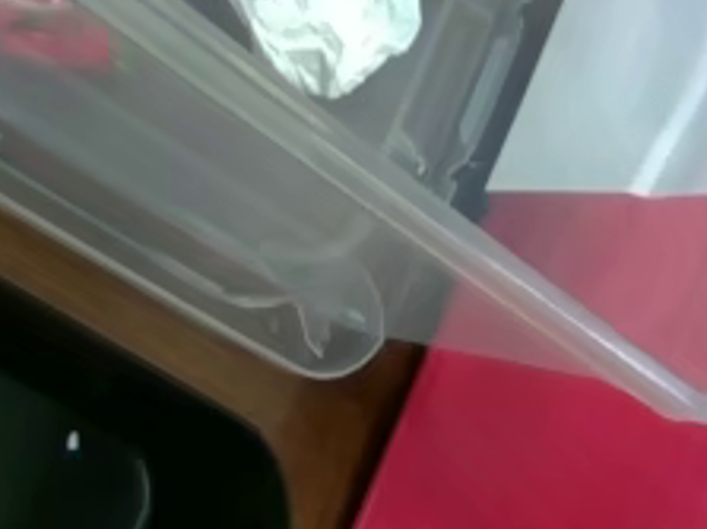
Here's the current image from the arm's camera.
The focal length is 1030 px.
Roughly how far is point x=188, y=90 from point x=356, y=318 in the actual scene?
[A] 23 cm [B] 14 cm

[B] 14 cm

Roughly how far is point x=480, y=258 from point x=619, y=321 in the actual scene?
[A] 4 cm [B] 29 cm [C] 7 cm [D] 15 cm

[C] 7 cm

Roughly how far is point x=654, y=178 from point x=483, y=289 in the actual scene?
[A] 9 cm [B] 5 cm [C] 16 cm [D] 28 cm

[A] 9 cm

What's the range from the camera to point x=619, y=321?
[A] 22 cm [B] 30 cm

[A] 22 cm

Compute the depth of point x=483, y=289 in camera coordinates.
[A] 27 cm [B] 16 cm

[B] 16 cm

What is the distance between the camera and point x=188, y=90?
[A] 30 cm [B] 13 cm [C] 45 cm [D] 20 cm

[B] 13 cm

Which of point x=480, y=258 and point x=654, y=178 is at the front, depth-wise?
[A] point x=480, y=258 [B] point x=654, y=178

[A] point x=480, y=258

